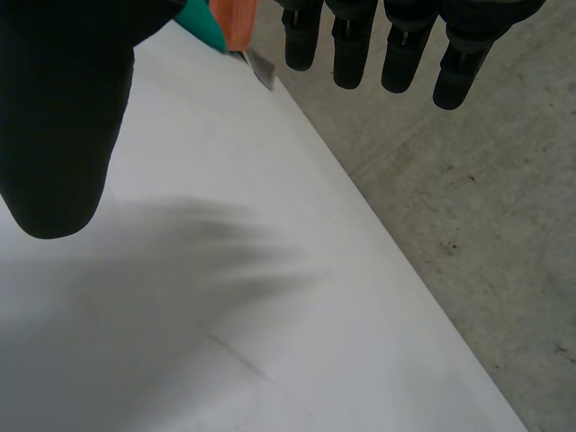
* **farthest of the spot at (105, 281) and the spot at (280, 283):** The spot at (280, 283)
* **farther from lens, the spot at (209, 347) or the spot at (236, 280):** The spot at (236, 280)
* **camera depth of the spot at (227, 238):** 294 mm
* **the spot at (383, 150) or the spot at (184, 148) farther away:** The spot at (383, 150)
